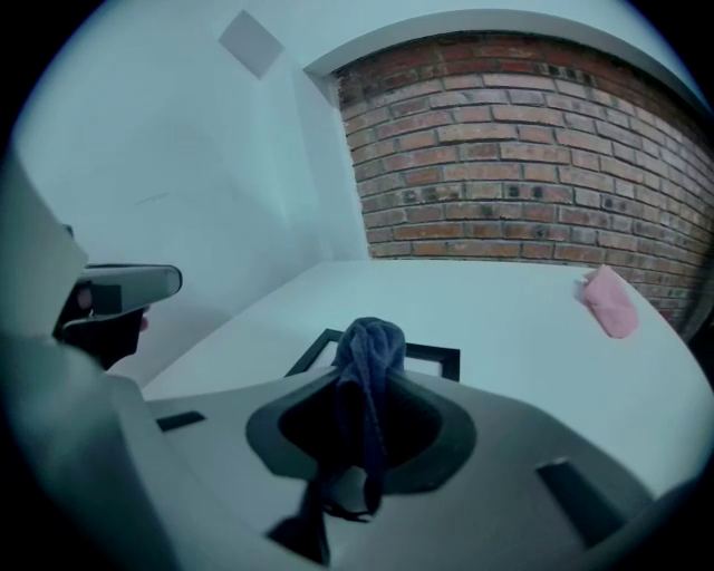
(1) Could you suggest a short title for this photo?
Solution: Gripper view over a white table
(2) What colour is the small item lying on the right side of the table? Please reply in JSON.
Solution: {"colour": "pink"}
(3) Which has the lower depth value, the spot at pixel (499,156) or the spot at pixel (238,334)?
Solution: The spot at pixel (238,334).
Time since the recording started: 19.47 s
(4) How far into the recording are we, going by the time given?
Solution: 19.47 s
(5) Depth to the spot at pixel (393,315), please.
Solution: Around 22.6 centimetres.
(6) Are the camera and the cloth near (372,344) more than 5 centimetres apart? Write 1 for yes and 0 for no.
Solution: 1
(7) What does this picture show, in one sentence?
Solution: A fisheye view from a gripper holding a dark blue cloth above a white table, with a black frame and a pink item on the table and a brick wall behind.
